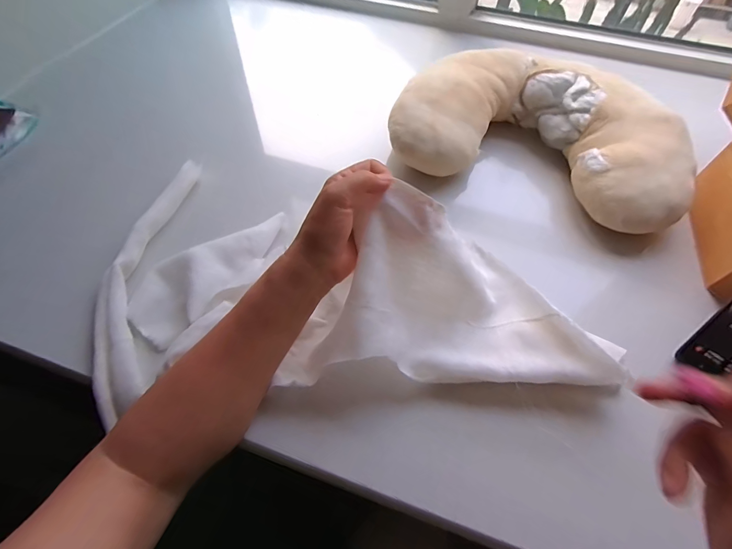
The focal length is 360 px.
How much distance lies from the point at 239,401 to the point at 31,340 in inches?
27.52

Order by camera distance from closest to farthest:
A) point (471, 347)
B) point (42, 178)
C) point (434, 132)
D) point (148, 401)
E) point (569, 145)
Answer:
point (148, 401)
point (471, 347)
point (434, 132)
point (569, 145)
point (42, 178)

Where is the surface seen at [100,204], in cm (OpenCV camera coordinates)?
(-55.6, -14.6, 76.2)

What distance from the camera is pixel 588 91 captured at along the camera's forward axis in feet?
1.709

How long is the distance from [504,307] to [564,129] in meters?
0.301

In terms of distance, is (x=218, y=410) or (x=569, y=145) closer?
(x=218, y=410)

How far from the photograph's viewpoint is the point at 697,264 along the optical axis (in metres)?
0.459

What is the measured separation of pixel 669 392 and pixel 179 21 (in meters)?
1.200

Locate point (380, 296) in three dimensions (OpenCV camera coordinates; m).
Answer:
(0.013, 0.020, 0.331)

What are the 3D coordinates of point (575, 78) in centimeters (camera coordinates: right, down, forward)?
(31.0, -29.0, 53.7)

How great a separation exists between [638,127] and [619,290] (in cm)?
21.9

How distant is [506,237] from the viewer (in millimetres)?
599

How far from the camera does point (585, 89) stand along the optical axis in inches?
20.66

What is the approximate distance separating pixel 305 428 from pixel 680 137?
0.586 m

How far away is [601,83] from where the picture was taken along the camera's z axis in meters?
0.534

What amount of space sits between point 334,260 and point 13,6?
82.8 cm

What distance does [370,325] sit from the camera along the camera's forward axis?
325 millimetres

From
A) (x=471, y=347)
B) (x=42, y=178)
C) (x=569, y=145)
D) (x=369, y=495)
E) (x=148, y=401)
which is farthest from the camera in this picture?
(x=42, y=178)

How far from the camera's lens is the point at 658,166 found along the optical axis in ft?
1.484

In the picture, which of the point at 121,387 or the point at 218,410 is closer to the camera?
the point at 218,410

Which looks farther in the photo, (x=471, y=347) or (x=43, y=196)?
(x=43, y=196)

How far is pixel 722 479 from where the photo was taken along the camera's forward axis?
195 mm

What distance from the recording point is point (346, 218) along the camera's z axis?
0.308 meters
